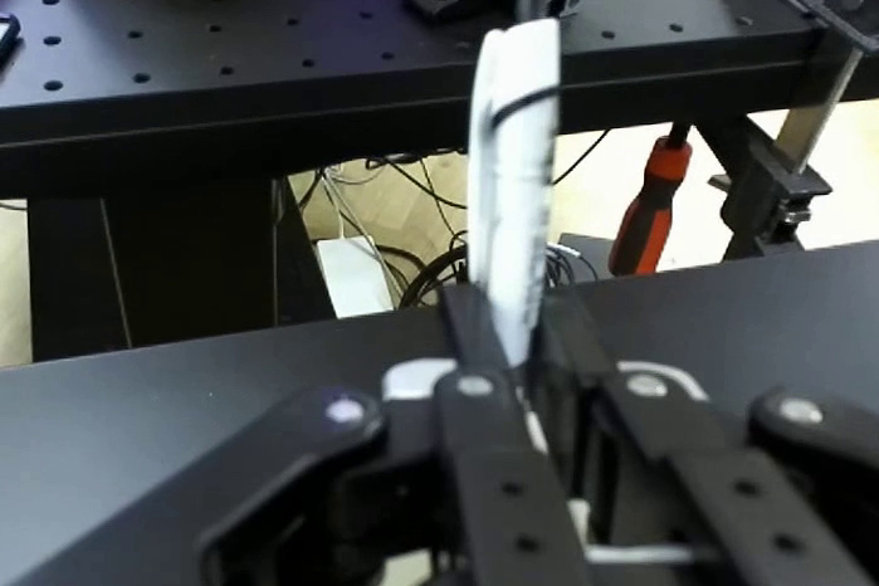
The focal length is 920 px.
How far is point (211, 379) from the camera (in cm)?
31.4
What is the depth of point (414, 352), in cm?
32.5
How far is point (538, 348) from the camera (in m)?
0.16
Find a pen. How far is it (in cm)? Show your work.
Position in the image: (514, 177)
Edges: (468, 187), (552, 193)
Apparent size = √((552 - 468)² + (193 - 187)²) = 84 px
Real size ≈ 1.5 cm
Distance from the camera = focal length × real size / apparent size = 920 × 1.5 / 84 = 16.4 cm
